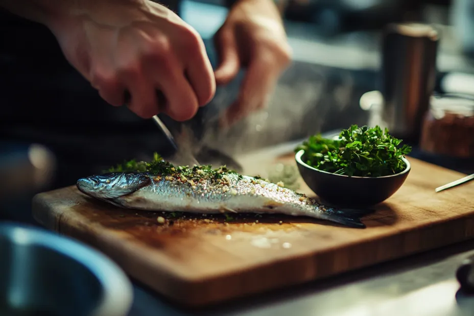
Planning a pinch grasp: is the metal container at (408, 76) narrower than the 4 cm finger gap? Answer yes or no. no
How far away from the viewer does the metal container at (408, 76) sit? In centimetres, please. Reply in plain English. The metal container at (408, 76) sits about 107.2 cm away.
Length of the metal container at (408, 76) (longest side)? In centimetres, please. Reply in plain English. I'd guess 15.8 cm.
